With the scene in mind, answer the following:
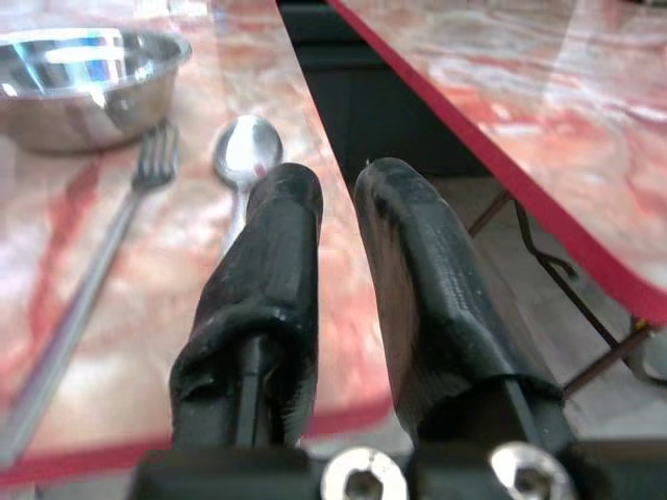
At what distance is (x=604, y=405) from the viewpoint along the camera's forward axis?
892 millimetres

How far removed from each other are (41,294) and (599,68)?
1.598 feet

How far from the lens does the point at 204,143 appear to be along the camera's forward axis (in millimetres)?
274

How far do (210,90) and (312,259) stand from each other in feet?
1.123

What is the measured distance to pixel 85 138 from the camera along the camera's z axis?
237mm

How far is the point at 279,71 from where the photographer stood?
16.30 inches

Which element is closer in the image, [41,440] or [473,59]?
[41,440]

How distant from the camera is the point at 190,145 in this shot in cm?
27.0

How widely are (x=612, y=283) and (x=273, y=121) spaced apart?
237mm

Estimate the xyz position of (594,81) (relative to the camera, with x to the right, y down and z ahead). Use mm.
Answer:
(239, -148, 366)

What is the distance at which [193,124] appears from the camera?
0.298 meters

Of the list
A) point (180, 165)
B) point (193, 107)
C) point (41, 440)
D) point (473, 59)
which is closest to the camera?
point (41, 440)

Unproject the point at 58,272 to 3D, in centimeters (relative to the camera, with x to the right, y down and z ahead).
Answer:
(-11.6, 1.1, 17.6)

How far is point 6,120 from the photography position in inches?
8.58

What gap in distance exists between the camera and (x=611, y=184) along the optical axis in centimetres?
22.5

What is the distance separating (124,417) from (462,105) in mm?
296

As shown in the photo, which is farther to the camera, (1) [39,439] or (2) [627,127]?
(2) [627,127]

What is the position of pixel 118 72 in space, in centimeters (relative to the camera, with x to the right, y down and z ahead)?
(-15.4, -12.7, 30.0)

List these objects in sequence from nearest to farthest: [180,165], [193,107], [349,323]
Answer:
[349,323] → [180,165] → [193,107]

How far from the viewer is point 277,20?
64.8 centimetres

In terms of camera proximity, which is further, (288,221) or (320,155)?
(320,155)

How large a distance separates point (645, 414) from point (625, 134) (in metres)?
0.878

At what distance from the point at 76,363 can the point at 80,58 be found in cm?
25.2
